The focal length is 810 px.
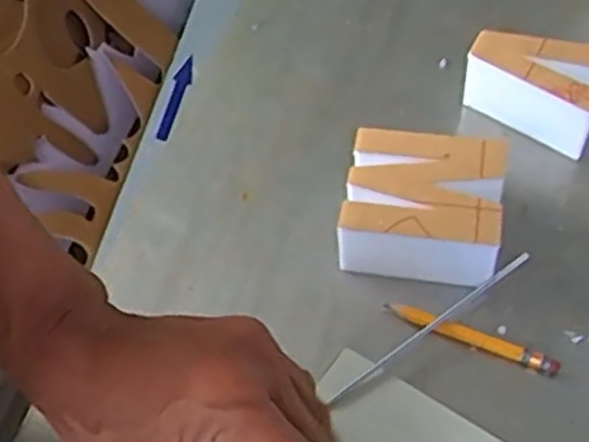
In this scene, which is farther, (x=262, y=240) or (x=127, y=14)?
(x=127, y=14)

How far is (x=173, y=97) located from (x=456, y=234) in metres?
1.25

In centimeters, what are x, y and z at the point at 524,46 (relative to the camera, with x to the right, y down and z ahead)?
(14.0, -10.6, 48.8)

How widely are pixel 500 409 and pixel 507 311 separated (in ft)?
0.18

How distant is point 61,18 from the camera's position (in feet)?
4.70

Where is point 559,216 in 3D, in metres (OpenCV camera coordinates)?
(0.154, -0.003, 0.466)

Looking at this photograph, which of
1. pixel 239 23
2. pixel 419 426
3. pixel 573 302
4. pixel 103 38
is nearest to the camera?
pixel 419 426

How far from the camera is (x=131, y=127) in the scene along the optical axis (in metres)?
1.51

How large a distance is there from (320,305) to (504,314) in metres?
0.10

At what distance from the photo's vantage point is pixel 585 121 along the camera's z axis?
0.46 metres

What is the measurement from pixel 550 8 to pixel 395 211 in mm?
262

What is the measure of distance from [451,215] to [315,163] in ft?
0.38

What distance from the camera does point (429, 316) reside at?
424mm

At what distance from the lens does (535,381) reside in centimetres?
40.6

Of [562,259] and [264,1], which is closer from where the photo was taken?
[562,259]

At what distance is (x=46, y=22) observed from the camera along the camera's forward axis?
1401mm

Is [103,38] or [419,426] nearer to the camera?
[419,426]

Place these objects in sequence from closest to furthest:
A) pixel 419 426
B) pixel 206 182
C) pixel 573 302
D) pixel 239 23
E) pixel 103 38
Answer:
pixel 419 426, pixel 573 302, pixel 206 182, pixel 239 23, pixel 103 38

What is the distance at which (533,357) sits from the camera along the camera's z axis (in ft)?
1.33

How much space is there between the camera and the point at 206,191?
1.614 ft

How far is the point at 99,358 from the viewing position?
1.016 feet

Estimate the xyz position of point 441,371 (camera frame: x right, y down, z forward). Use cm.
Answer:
(7.5, 7.7, 40.9)

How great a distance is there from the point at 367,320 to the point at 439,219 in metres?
0.07
